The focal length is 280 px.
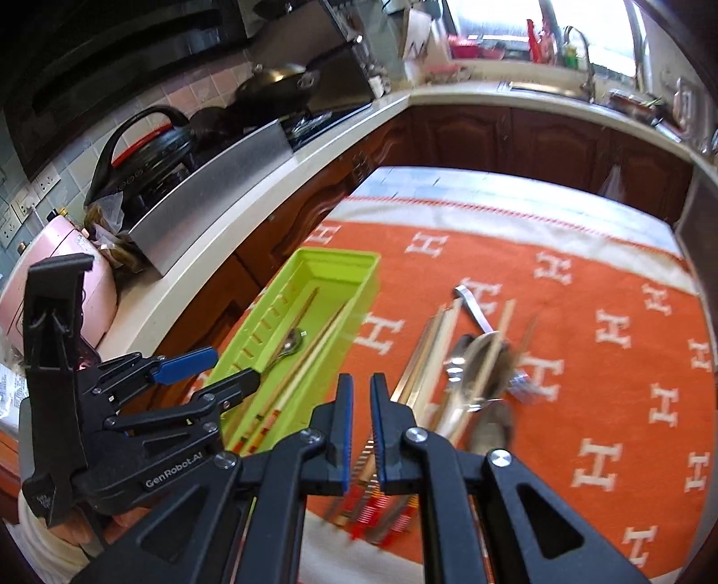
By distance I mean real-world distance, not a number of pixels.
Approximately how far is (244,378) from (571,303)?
1.076 feet

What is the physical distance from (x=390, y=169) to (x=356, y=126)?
5.69 inches

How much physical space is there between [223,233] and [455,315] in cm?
33.0

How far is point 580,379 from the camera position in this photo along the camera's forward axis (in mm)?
189

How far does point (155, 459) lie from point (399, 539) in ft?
0.614

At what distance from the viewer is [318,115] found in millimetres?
731

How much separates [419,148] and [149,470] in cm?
110.8

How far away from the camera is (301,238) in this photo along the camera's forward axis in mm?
542

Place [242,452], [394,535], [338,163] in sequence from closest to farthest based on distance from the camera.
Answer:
[394,535]
[242,452]
[338,163]

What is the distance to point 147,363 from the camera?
15.0 cm

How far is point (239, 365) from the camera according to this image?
28.2 centimetres

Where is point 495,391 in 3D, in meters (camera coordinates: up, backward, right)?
(-0.082, -0.201, 0.115)

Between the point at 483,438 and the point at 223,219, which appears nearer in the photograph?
the point at 483,438

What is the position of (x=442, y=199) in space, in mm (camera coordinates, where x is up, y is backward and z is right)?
(157, -433, 140)

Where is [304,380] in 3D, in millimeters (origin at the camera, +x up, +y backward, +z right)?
(-92, -274, -57)

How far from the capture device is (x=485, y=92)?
0.661 meters

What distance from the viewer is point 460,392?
213 mm

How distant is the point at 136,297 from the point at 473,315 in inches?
18.84

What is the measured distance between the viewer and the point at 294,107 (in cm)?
64.2

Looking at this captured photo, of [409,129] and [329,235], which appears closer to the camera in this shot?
[329,235]

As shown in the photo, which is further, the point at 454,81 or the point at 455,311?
the point at 454,81

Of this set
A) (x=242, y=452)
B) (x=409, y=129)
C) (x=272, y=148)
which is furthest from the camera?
(x=409, y=129)

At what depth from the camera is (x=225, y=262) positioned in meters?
0.395
